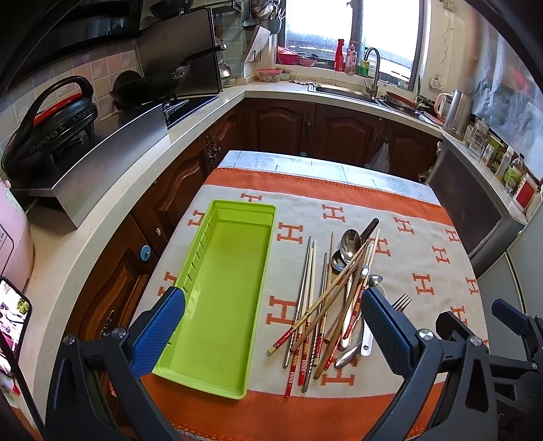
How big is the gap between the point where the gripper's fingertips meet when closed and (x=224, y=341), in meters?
0.175

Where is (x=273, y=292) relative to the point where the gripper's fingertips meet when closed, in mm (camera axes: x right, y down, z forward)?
(5, 59, 171)

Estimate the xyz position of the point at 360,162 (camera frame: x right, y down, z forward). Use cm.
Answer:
(49.1, -37.0, 102.6)

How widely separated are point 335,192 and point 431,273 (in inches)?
11.14

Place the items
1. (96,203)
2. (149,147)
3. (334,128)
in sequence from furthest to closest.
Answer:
1. (334,128)
2. (149,147)
3. (96,203)

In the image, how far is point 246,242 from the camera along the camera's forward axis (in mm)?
359

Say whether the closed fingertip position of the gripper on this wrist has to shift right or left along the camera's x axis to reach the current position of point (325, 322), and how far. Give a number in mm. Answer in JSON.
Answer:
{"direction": "right", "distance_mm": 78}

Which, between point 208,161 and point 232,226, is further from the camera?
point 208,161

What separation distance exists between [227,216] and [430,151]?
115.1 centimetres

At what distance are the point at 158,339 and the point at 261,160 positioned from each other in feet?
1.758

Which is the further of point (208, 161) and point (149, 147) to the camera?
point (208, 161)

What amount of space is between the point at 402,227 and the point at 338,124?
72.4 cm

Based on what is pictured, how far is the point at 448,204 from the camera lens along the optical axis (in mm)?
741

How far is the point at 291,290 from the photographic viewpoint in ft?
1.002

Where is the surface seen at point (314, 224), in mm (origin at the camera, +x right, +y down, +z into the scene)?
(85, -10, 396)

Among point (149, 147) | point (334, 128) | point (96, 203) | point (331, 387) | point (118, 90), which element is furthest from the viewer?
point (334, 128)

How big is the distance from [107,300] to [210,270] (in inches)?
9.23

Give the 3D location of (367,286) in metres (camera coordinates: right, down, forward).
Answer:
(0.157, 0.090, 0.303)

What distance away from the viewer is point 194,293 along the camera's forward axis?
11.45 inches

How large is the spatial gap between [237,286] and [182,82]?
2.451ft

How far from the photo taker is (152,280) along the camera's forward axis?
0.301m

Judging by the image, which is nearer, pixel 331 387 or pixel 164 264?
pixel 331 387

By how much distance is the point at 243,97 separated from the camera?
84.2cm

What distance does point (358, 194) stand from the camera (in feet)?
1.531

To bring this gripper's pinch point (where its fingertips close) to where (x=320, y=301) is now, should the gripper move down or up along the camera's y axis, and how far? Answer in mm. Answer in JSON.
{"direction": "down", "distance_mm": 67}

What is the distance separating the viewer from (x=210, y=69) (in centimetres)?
69.0

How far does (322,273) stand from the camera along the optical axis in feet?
1.069
